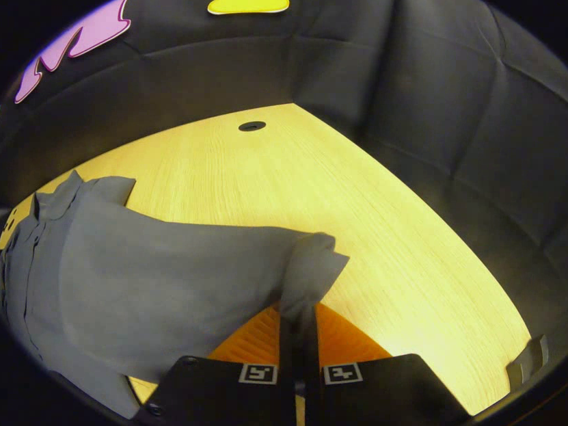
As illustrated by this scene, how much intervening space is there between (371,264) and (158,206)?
24.8 cm

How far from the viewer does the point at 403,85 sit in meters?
0.354

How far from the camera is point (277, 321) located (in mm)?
114

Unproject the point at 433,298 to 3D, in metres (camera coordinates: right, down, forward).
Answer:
(0.119, 0.079, 0.134)

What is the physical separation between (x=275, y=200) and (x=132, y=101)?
1.387 ft

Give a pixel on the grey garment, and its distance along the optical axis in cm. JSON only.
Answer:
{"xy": [155, 290], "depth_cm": 15.2}

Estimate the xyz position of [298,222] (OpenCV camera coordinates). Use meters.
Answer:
(0.014, 0.010, 0.208)

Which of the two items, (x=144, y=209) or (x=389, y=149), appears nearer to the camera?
(x=144, y=209)

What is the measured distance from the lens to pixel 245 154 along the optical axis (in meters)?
0.316

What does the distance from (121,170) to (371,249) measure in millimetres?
438

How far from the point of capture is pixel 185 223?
0.217 m

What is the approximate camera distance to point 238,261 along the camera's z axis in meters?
0.175

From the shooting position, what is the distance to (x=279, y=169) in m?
0.278

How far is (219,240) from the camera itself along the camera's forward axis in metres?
0.190

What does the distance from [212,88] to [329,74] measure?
27.3 cm

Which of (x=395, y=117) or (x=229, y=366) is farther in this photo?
(x=395, y=117)

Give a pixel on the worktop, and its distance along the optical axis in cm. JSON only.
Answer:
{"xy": [374, 235], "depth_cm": 18.9}

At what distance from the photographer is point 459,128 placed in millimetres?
310

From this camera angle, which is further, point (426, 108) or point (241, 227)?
point (426, 108)
